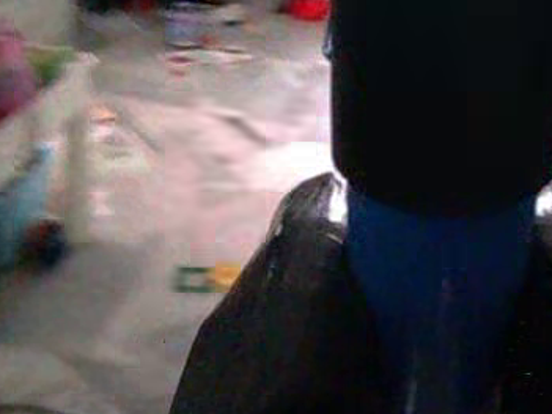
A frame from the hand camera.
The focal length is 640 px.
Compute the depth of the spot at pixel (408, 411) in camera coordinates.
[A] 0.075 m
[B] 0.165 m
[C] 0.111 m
A
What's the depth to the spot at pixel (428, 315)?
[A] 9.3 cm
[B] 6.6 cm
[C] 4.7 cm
B
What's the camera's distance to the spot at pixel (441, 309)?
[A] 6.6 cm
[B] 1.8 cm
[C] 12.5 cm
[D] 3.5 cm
A
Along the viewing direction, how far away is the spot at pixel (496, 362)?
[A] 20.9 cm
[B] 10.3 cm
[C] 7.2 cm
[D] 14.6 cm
C
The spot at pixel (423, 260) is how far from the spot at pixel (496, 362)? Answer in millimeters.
19 mm
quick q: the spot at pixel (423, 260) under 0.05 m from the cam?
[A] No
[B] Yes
A
